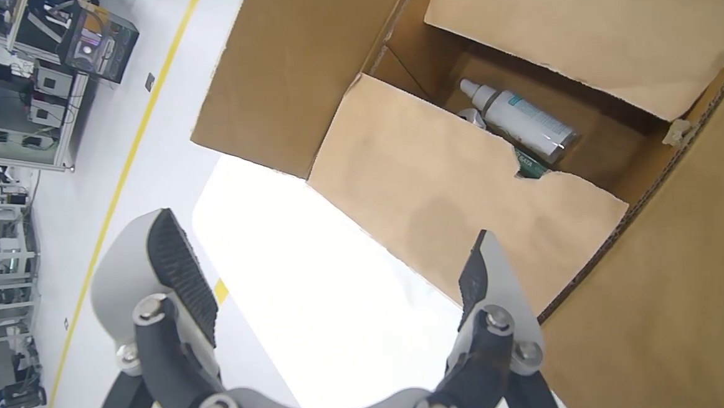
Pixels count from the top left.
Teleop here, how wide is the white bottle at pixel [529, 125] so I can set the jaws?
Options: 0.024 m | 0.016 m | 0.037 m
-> 0.037 m
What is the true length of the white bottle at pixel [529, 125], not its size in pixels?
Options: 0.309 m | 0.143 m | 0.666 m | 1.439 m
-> 0.143 m
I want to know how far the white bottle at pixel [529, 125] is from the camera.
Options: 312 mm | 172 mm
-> 312 mm
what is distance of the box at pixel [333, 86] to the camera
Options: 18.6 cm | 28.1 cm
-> 28.1 cm
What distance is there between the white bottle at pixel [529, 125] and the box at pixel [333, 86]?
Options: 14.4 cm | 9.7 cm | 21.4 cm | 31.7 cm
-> 21.4 cm
